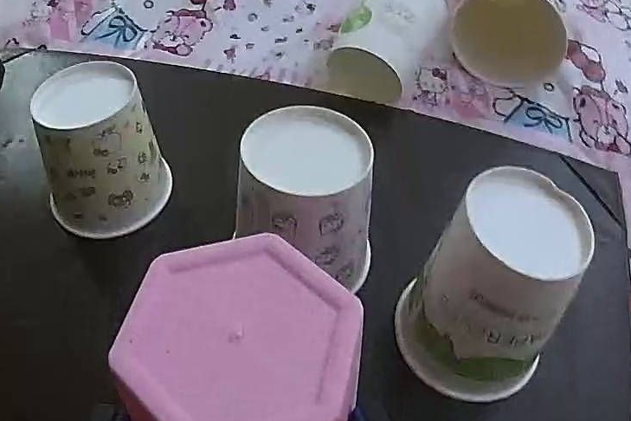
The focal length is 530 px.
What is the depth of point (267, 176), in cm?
19.9
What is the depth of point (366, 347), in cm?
23.7
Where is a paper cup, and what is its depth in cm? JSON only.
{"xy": [105, 165], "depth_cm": 24.2}
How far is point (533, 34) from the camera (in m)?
0.297
